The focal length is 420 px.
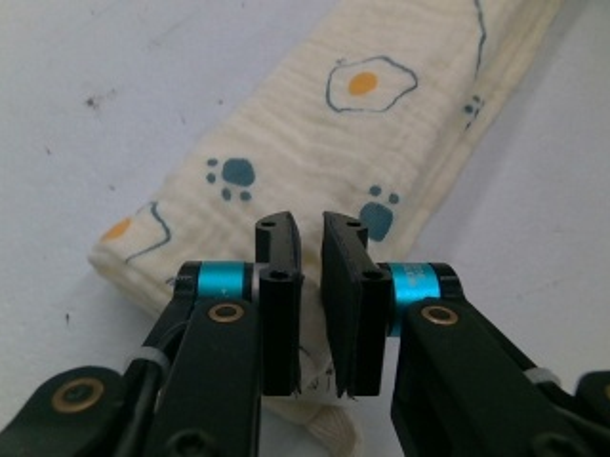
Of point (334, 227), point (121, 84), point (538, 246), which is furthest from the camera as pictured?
point (121, 84)

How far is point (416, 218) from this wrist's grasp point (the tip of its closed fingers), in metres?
0.05

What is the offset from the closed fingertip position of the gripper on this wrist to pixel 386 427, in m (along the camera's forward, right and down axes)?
(0.001, 0.023, 0.047)

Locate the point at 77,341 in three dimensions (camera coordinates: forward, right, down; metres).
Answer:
(0.117, -0.068, 0.034)

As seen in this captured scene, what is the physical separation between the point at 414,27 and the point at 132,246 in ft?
0.45

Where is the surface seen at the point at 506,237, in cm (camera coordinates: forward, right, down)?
(14.6, 6.8, 0.3)

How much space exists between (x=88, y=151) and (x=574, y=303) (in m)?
0.17

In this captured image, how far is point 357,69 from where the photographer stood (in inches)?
6.22

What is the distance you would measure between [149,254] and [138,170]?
6.1 centimetres

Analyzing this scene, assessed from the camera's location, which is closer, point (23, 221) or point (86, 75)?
point (23, 221)

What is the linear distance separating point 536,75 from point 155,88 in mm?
161

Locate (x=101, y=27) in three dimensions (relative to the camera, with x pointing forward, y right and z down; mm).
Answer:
(181, -93, -93)

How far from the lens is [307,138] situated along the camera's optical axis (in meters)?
0.14

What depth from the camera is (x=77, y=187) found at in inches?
5.57

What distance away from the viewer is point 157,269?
0.10 metres

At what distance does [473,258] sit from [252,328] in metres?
0.10

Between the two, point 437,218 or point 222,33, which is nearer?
point 437,218

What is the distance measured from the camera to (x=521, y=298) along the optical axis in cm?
13.6

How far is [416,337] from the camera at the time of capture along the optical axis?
6.7 centimetres

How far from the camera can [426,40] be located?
0.529 feet

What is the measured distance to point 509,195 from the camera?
0.506 ft

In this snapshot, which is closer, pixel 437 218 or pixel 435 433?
pixel 435 433

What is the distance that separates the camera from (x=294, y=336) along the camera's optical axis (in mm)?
78

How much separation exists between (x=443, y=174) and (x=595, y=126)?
70mm

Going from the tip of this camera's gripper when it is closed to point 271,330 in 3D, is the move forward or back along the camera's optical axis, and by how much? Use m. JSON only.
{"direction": "back", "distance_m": 0.037}

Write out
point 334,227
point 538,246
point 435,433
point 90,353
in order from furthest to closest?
1. point 538,246
2. point 90,353
3. point 334,227
4. point 435,433

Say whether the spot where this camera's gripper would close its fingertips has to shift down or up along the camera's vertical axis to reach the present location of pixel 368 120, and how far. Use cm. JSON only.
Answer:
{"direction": "up", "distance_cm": 4.3}
